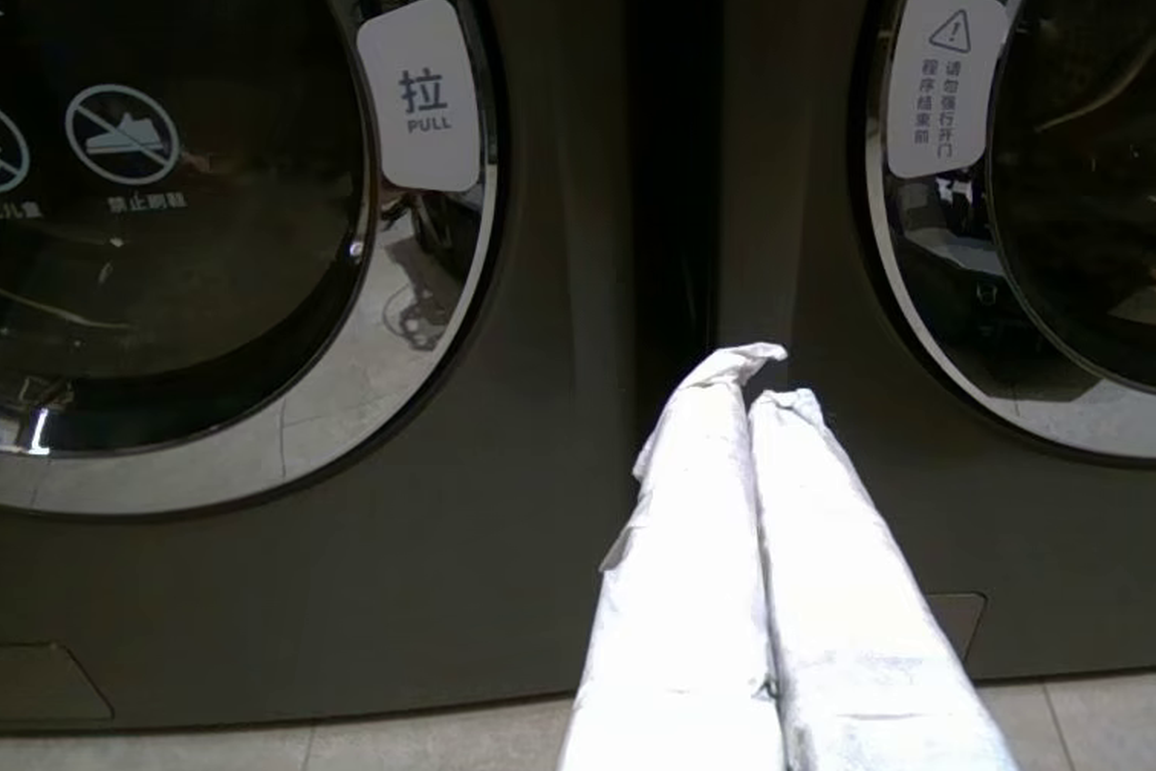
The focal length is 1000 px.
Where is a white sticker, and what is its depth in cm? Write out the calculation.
Position in the image: (418, 80)
Edges: (404, 7), (440, 190)
Apparent span = √((440 − 404)² + (190 − 7)²) = 187 px
Physical span ≈ 9.7 cm
Depth = focal length × physical span ÷ apparent span = 1000 × 9.7 ÷ 187 = 51.9 cm
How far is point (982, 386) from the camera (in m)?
0.66
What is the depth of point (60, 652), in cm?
84.6
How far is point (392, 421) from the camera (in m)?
0.68
